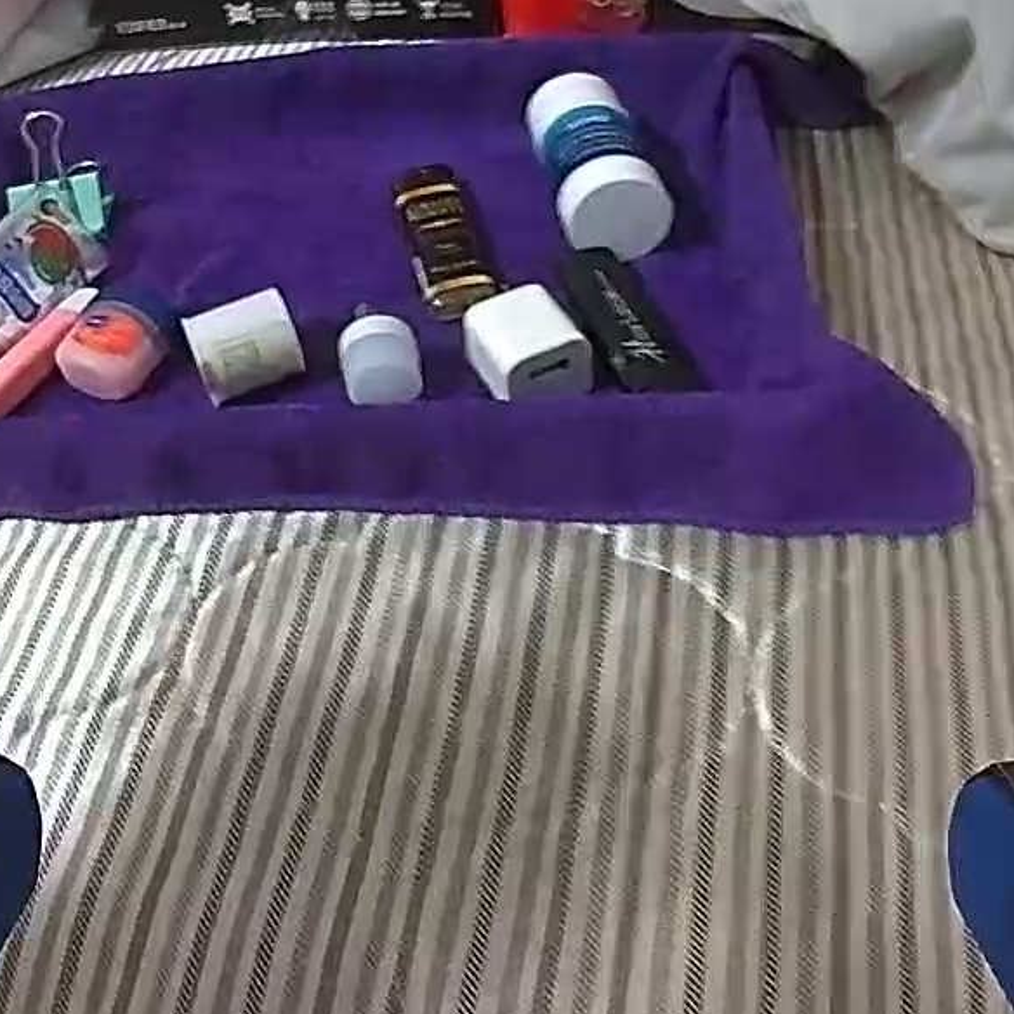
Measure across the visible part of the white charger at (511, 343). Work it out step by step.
Actual size ≈ 3.6 cm
Edge pixels: (464, 347), (585, 337)
Apparent size = sqrt((585 - 464)^2 + (347 - 337)^2) = 121 px
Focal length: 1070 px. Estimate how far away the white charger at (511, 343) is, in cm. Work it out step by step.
Depth = focal length * actual size / apparent size = 1070 * 3.6 / 121 = 31.8 cm
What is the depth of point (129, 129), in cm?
43.0
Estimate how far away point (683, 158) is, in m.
0.399
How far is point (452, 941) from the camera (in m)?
0.223
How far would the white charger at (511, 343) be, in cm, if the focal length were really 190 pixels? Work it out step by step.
Depth = focal length * actual size / apparent size = 190 * 3.6 / 121 = 5.7 cm
